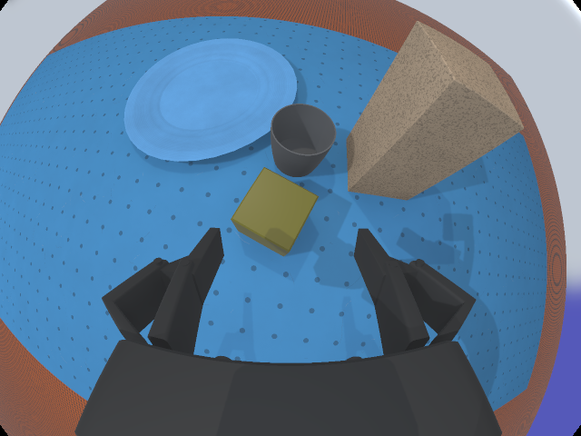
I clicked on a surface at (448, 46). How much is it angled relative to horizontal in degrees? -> Approx. 0 deg.
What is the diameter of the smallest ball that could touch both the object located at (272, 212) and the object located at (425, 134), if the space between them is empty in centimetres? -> Approx. 5.4 cm.
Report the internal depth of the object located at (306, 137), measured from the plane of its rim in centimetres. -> Approx. 5.4 cm.
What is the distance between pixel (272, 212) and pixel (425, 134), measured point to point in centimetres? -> Approx. 13.0 cm.
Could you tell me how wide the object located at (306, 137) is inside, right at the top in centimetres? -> Approx. 5.9 cm.
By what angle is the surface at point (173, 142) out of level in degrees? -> Approx. 14 deg.
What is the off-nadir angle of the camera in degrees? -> Approx. 15 deg.
